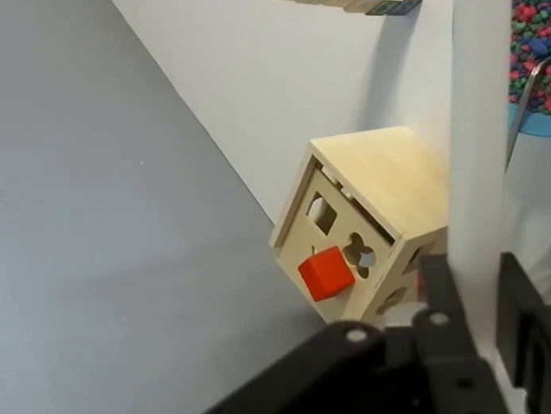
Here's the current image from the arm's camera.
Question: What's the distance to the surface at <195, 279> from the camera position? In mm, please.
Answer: 769 mm, roughly.

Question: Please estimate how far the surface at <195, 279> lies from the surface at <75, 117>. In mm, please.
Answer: Roughly 315 mm.

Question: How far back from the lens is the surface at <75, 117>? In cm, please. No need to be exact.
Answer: Maybe 90 cm.

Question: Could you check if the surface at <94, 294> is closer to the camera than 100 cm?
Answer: Yes

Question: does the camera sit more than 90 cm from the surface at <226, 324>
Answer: No

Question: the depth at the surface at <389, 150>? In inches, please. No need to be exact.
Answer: 23 in from the camera.

